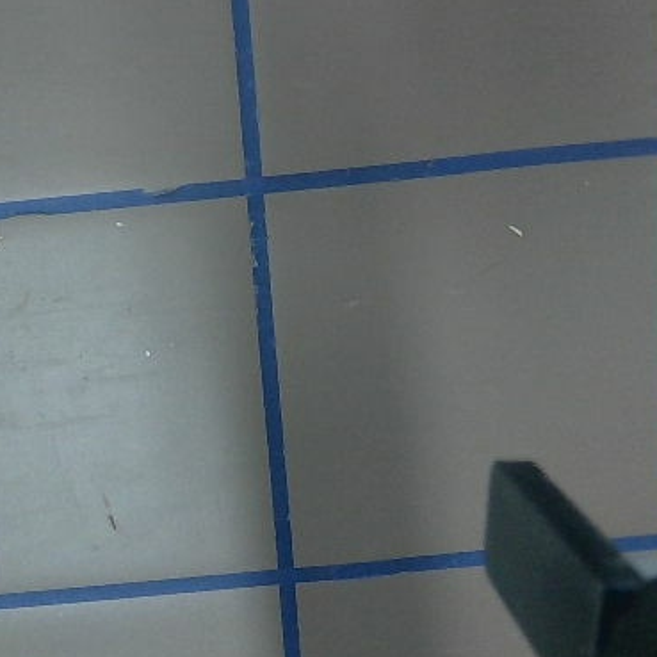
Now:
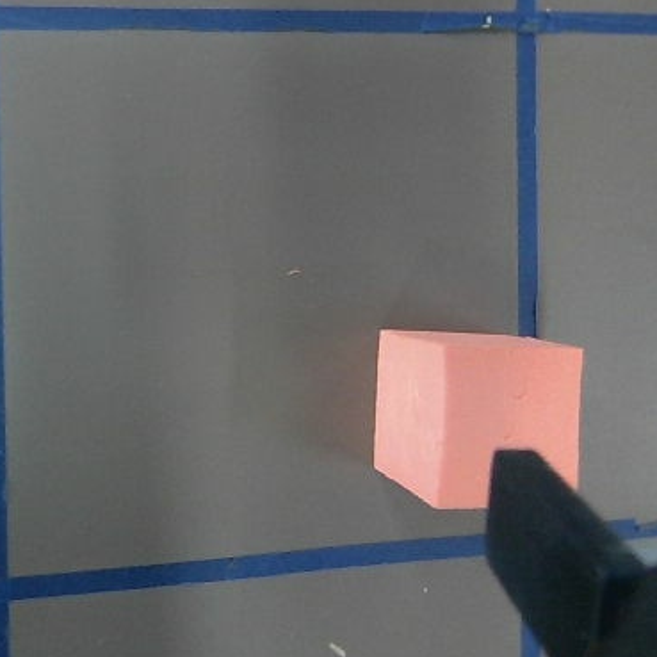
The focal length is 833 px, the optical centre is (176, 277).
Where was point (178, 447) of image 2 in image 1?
[381, 77]
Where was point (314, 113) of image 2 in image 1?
out of view
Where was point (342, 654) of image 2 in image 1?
[515, 237]
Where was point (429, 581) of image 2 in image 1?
[587, 179]
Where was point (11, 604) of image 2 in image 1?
[261, 199]
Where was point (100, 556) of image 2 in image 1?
[325, 163]
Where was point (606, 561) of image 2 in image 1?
on the gripper
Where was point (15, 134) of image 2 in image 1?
out of view
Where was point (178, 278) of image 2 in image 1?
out of view
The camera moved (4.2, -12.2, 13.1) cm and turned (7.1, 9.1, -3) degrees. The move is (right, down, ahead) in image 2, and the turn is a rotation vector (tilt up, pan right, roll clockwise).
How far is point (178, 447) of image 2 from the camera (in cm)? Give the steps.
In image 1: (381, 77)
Lens distortion: small
Corrected for the turn = (381, 77) rotated by (-7.1, -9.1, 3) degrees = (249, 194)
Disparity in y = 194 - 447 = -253 px
Pixels from centre = 194 - 277 = -83 px
Depth = (focal length * move down - pixels from centre * move ahead) / disparity = (833 * (-12.2) - (-83) * 13.1) / (-253) = (-10162.6 - (-1087.3)) / (-253) = -9075.3 / (-253) = 35.9 cm
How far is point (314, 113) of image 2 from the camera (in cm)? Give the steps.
In image 1: out of view, so can't triangulate
Depth by eye ~ 36.7 cm
